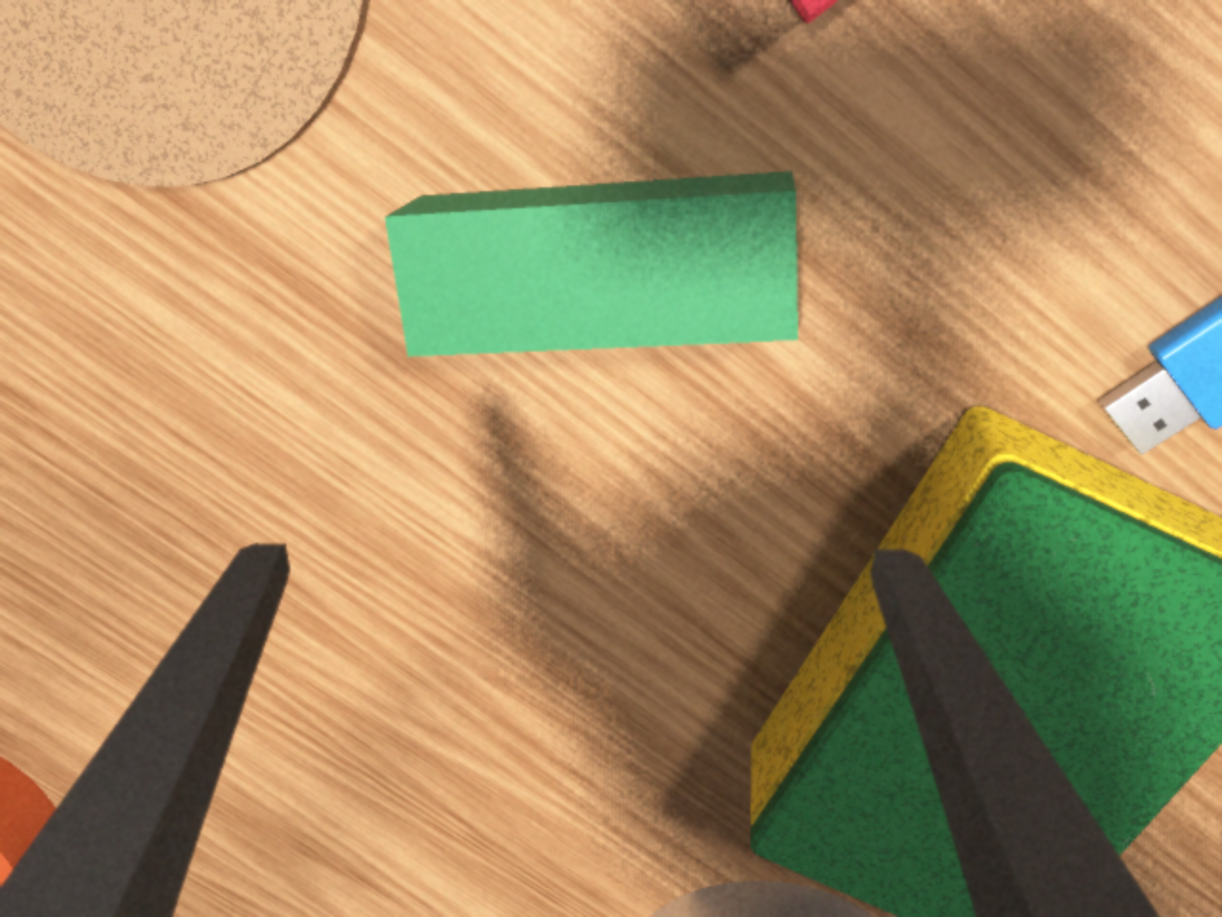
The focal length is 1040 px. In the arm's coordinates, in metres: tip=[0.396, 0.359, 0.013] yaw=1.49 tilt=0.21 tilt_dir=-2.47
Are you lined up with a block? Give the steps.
Block: at (598, 266)
Where the gripper would land: (657, 316)
Offset right in the image: about -0.008 m
Offset up in the image: about 0.014 m
Image right, in the arm's axes = (cos(yaw), sin(yaw)) = (cos(1.49), sin(1.49)) = (0.081, 0.997)
Image up, in the arm's axes = (-sin(yaw), cos(yaw)) = (-0.997, 0.081)
Move = offset right * image right + offset up * image up = -0.008 * (0.081, 0.997) + 0.014 * (-0.997, 0.081) = (-0.015, -0.007) m
Target = tip + move = (0.396, 0.359) + (-0.015, -0.007) = (0.381, 0.352) m
Distance to move = sqrt((-0.015)^2 + (-0.007)^2) = 0.017 m
Lined up (within 0.02 m)? 0.017 < 0.02, so yes
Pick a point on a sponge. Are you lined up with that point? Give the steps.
Sponge: at (1058, 625)
Where the gripper would land: (657, 316)
Offset right in the image: about 0.073 m
Offset up in the image: about -0.040 m
Image right, in the arm's axes = (cos(yaw), sin(yaw)) = (cos(1.49), sin(1.49)) = (0.081, 0.997)
Image up, in the arm's axes = (-sin(yaw), cos(yaw)) = (-0.997, 0.081)
Move = offset right * image right + offset up * image up = 0.073 * (0.081, 0.997) + (-0.040) * (-0.997, 0.081) = (0.046, 0.070) m
Target = tip + move = (0.396, 0.359) + (0.046, 0.070) = (0.442, 0.429) m
Distance to move = sqrt(0.046^2 + 0.070^2) = 0.084 m
Lined up (within 0.02 m)? 0.084 >= 0.02, so no
